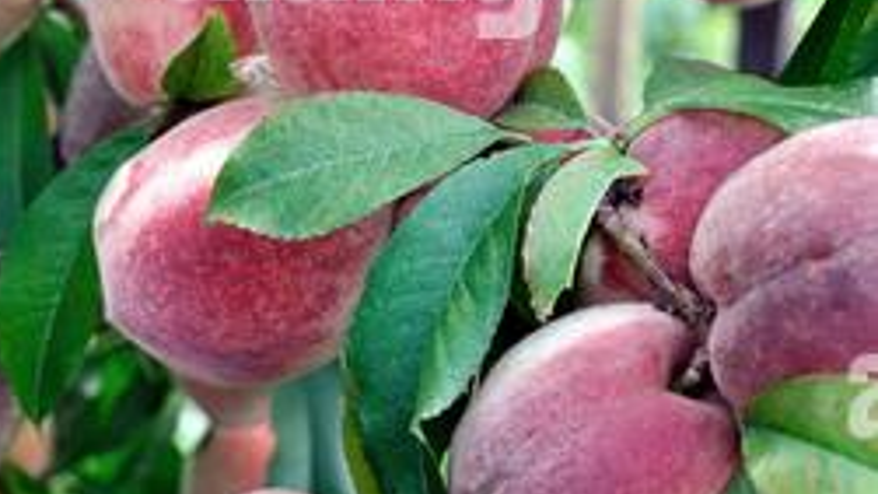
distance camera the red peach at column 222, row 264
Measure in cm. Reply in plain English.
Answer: The red peach at column 222, row 264 is at a depth of 77.9 centimeters.
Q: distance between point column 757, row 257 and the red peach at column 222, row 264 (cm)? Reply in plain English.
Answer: The distance of point column 757, row 257 from the red peach at column 222, row 264 is about 13.4 centimeters.
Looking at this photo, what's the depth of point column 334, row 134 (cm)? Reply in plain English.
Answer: The z-distance from the camera to point column 334, row 134 is 74.3 centimeters.
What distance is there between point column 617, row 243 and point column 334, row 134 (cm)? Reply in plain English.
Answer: Measured in 3D, the distance from point column 617, row 243 to point column 334, row 134 is 6.3 centimeters.
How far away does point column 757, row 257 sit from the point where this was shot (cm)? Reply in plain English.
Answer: Measured from the camera, point column 757, row 257 is 70.1 centimeters away.
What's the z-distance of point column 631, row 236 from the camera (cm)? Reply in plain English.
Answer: The camera sees point column 631, row 236 at a depth of 74.3 centimeters.
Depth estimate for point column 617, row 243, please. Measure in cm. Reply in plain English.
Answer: Point column 617, row 243 is at a depth of 74.4 centimeters.
